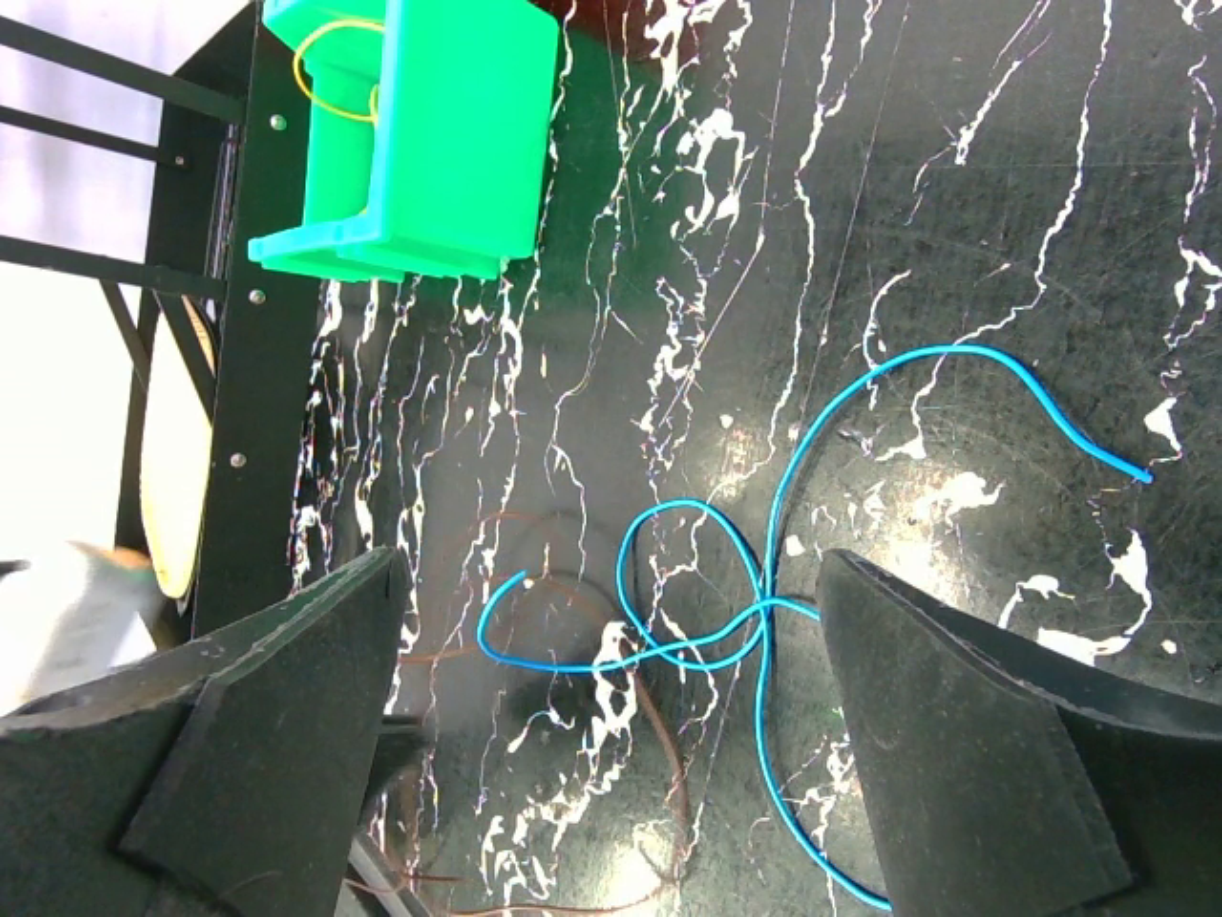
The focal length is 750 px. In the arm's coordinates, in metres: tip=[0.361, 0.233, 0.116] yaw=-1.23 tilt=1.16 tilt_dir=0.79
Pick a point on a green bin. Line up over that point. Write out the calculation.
Green bin: at (426, 190)
Where the gripper would land: (858, 555)
Offset right in the picture ~ -0.133 m
Offset up in the picture ~ 0.136 m
Picture right, in the arm's axes = (cos(yaw), sin(yaw)) = (cos(-1.23), sin(-1.23)) = (0.334, -0.942)
Picture up, in the arm's axes = (-sin(yaw), cos(yaw)) = (0.942, 0.334)
Move = offset right * picture right + offset up * picture up = -0.133 * (0.334, -0.942) + 0.136 * (0.942, 0.334) = (0.084, 0.171) m
New position = tip + move = (0.361, 0.233) + (0.084, 0.171) = (0.445, 0.404) m
Length of the move = sqrt(0.084**2 + 0.171**2) = 0.191 m
Lined up to begin with (within 0.02 m)? 0.191 >= 0.02, so no
